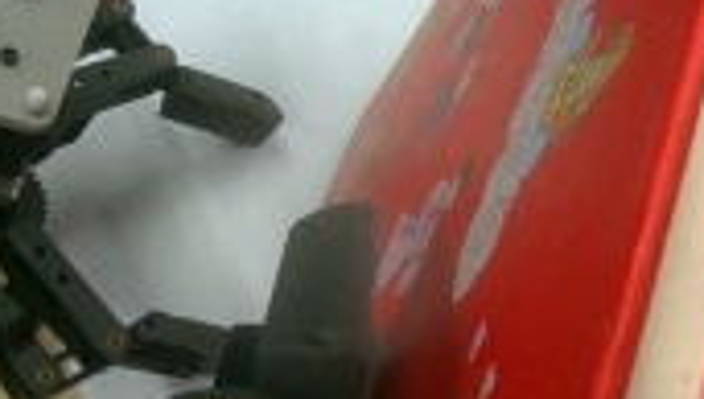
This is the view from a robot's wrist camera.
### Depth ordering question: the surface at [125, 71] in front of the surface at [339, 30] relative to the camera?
Yes.

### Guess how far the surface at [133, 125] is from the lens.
36.3 centimeters.

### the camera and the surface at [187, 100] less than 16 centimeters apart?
No.

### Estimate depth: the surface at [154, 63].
31.0 centimeters.

